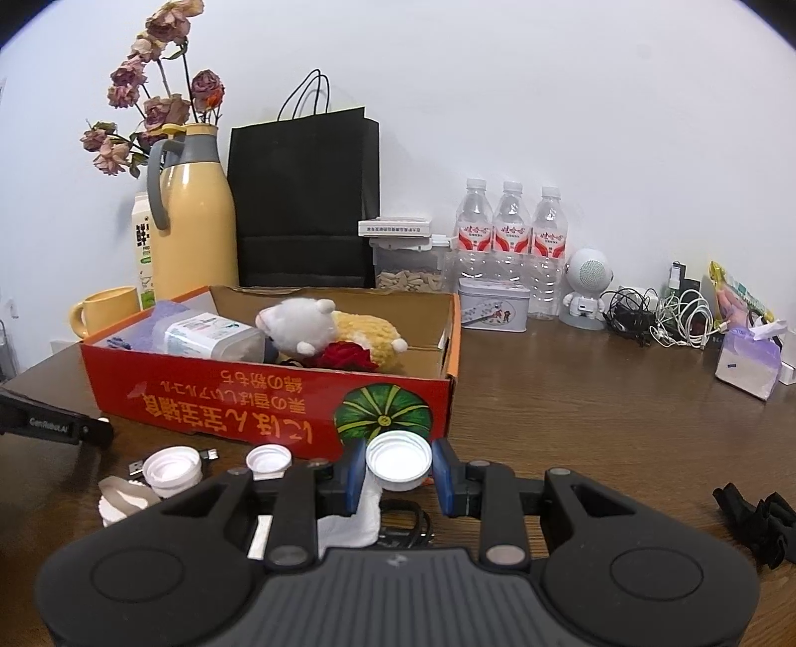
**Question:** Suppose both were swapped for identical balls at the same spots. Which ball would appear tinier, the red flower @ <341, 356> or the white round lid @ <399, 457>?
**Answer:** the red flower

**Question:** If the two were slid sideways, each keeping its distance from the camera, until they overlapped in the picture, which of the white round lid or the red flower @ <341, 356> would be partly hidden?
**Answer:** the red flower

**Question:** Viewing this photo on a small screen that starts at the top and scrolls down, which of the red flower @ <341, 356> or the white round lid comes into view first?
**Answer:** the red flower

